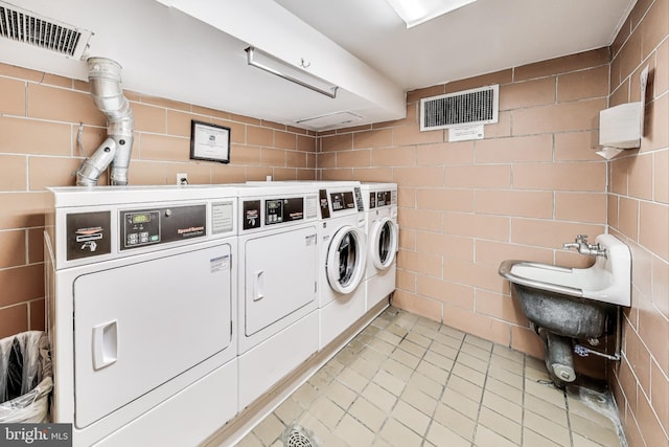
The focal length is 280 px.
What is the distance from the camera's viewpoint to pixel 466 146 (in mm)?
2426

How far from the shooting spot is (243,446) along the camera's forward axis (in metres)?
1.49

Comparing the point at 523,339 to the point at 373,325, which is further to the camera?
the point at 373,325

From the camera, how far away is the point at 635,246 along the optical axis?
142cm

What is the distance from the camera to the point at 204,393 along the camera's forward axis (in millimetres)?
1334

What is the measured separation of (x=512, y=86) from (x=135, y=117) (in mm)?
2797

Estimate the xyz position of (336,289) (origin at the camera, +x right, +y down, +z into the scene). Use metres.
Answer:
(0.01, 0.50, 2.10)

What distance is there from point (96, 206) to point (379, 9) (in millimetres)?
1613

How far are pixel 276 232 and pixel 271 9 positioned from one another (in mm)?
1146

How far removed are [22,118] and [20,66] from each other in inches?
10.5

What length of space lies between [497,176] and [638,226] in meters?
1.04

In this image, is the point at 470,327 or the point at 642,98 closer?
the point at 642,98

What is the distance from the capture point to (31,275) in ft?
5.03

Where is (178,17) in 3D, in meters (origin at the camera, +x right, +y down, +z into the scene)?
(-0.61, -0.81, 1.09)

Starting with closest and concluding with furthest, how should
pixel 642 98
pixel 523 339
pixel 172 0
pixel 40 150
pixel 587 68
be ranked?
pixel 172 0
pixel 642 98
pixel 40 150
pixel 587 68
pixel 523 339

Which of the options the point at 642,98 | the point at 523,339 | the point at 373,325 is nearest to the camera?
the point at 642,98

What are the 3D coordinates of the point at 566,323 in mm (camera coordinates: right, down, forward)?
(1426, 618, 1711)

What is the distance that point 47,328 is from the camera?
1.41m

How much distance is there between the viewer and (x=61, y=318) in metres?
0.93

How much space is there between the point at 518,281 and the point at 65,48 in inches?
109

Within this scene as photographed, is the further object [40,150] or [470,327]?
[470,327]

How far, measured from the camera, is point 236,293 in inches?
57.4

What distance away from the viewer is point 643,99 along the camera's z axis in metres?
1.26
